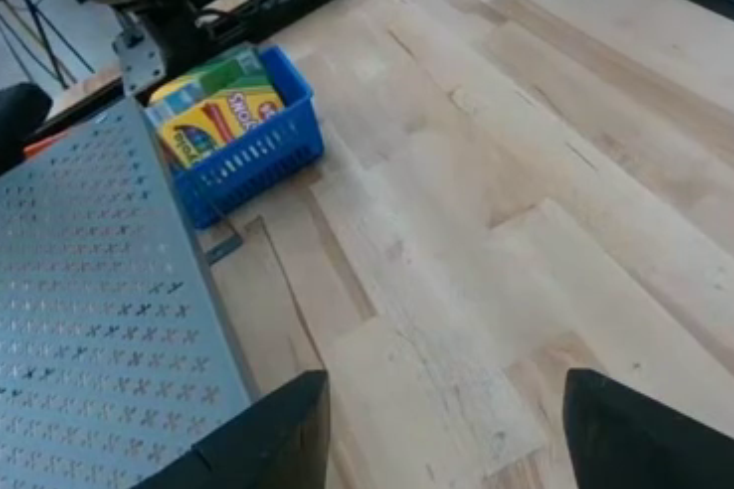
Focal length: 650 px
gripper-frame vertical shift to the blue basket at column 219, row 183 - Down 1.7 in
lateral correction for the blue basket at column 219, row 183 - Left 5.6 in
